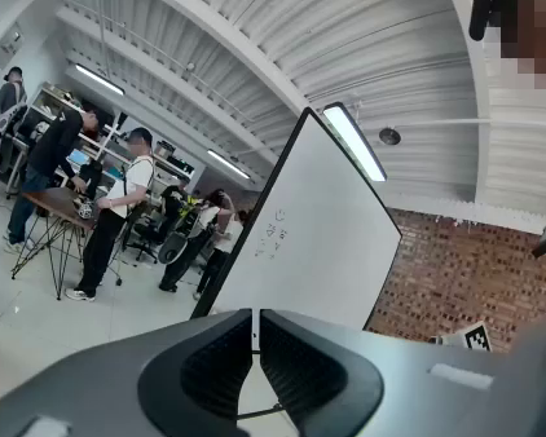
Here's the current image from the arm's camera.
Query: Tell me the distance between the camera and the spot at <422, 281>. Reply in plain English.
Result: I'd say 1.86 metres.
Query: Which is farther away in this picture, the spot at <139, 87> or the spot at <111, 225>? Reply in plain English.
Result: It would be the spot at <139, 87>.
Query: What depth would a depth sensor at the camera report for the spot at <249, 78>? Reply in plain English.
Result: It's roughly 1.99 metres from the lens.
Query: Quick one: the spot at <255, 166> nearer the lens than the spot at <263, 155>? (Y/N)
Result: N.
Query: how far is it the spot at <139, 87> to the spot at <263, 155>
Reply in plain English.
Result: Around 2.86 metres.
